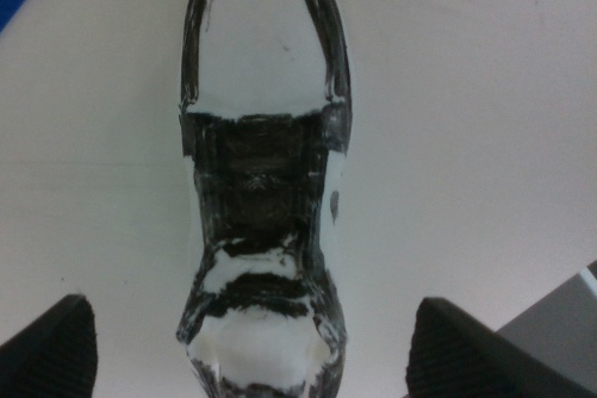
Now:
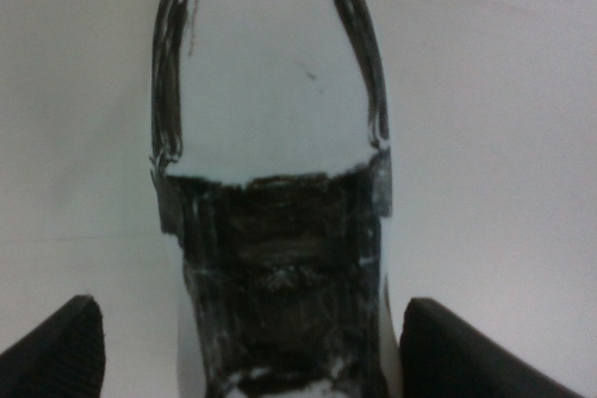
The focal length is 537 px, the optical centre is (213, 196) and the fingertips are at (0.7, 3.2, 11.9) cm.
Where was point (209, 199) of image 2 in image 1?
[212, 128]
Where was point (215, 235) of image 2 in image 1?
[215, 152]
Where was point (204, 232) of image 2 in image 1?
[208, 150]
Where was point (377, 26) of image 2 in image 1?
[344, 20]
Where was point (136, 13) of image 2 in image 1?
[175, 1]
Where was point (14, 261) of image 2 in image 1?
[77, 179]
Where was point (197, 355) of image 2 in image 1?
[200, 231]
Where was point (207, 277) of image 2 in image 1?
[209, 178]
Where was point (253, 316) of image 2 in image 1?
[236, 206]
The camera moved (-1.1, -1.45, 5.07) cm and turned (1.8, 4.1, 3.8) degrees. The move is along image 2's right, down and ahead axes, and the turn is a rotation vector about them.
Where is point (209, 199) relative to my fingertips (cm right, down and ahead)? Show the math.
Same point in image 1: (212, 128)
Lens distortion: small
Without the rotation = (212, 128) rotated by (-1.8, -4.1, -3.8) degrees = (170, 146)
Disparity in y = 146 − 199 = -53 px
Pixels from centre = 146 − 196 = -50 px
Depth = (focal length × move down − pixels from centre × move ahead) ÷ disparity = (537 × (-1.45) − (-50) × 5.07) ÷ (-53) = (-778.65 − (-253.5)) ÷ (-53) = -525.15 ÷ (-53) = 9.9 cm
Right of the camera = (x − centre x) × depth ÷ focal length = (209 − 213) × 9.9 ÷ 537 = -0.1 cm
Down from the camera = (y − centre y) × depth ÷ focal length = (199 − 196) × 9.9 ÷ 537 = 0.1 cm
Offset = (right, down, depth) − fingertips = (-0.1, 0.1, 9.9) − (0.7, 3.2, 11.9) = (-0.8, -3.1, -2.0) cm
If I closed now, would that point be between the fingertips? no
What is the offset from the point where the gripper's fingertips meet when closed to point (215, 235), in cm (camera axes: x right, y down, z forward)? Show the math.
Same point in image 1: (215, 152)
Lens distortion: small
Without the rotation = (215, 152) rotated by (-1.8, -4.1, -3.8) degrees = (174, 170)
Disparity in y = 170 − 235 = -65 px
Pixels from centre = 170 − 196 = -26 px
Depth = (focal length × move down − pixels from centre × move ahead) ÷ disparity = (537 × (-1.45) − (-26) × 5.07) ÷ (-65) = (-778.65 − (-131.82)) ÷ (-65) = -646.83 ÷ (-65) = 10.0 cm
Right of the camera = (x − centre x) × depth ÷ focal length = (215 − 213) × 10.0 ÷ 537 = 0.0 cm
Down from the camera = (y − centre y) × depth ÷ focal length = (235 − 196) × 10.0 ÷ 537 = 0.7 cm
Offset = (right, down, depth) − fingertips = (0.0, 0.7, 10.0) − (0.7, 3.2, 11.9) = (-0.7, -2.5, -1.9) cm
If I closed now, would that point be between the fingertips? no
